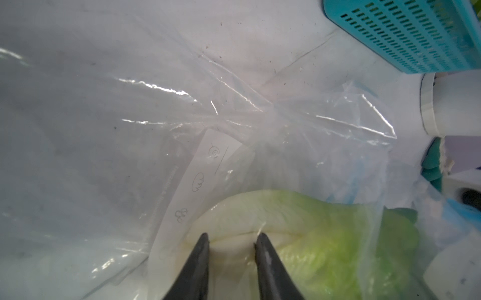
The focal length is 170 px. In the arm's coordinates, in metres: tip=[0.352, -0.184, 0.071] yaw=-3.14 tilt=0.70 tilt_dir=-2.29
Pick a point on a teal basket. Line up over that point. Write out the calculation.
Teal basket: at (425, 34)
Where the gripper would land: (237, 243)
Gap right in the image ≈ 0.263 m
Gap up in the image ≈ 0.189 m
Image right, in the arm's axes = (cos(yaw), sin(yaw)) = (cos(-3.14), sin(-3.14)) = (-1.000, -0.002)
Image up, in the arm's axes = (-sin(yaw), cos(yaw)) = (0.002, -1.000)
Move = gap right · image right + gap up · image up = 0.263 · (-1.000, -0.002) + 0.189 · (0.002, -1.000) = (-0.263, -0.190) m
Target = tip + move = (0.352, -0.184) + (-0.263, -0.190) = (0.089, -0.374) m
Length of the move = √((-0.263)² + (-0.190)²) = 0.324 m
Lined up to begin with (within 0.02 m)? 0.324 ≥ 0.02, so no
